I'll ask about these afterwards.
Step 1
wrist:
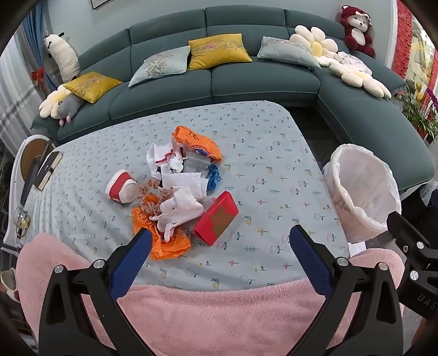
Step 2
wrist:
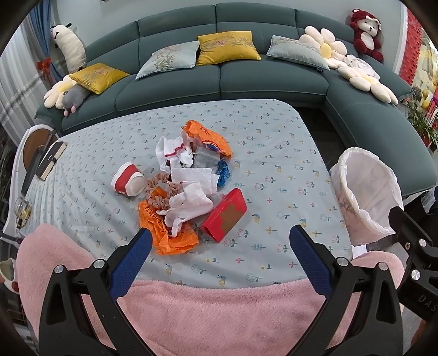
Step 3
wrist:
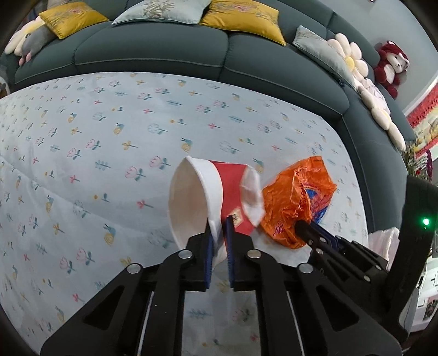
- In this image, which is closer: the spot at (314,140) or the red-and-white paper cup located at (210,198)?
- the red-and-white paper cup located at (210,198)
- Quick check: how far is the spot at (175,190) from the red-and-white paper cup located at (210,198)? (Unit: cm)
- 4.2 cm
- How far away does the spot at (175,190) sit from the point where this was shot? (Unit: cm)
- 13.8 cm
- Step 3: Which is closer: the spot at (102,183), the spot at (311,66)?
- the spot at (102,183)
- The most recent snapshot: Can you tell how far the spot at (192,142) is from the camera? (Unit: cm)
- 20.8 cm
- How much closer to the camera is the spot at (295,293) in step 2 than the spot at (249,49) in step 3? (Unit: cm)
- 32.2 cm
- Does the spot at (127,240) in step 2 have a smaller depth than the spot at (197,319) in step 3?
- no
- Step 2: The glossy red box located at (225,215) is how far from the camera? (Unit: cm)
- 29.0 cm
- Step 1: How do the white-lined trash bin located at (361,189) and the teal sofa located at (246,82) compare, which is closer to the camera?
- the white-lined trash bin
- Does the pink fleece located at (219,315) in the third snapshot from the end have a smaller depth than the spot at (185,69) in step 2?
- yes
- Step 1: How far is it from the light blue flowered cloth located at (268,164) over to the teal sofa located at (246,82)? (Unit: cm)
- 69.4 cm
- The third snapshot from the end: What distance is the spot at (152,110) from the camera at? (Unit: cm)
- 91.9 cm
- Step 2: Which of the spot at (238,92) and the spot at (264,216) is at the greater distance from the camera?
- the spot at (238,92)
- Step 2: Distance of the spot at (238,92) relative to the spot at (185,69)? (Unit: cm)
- 39.7 cm
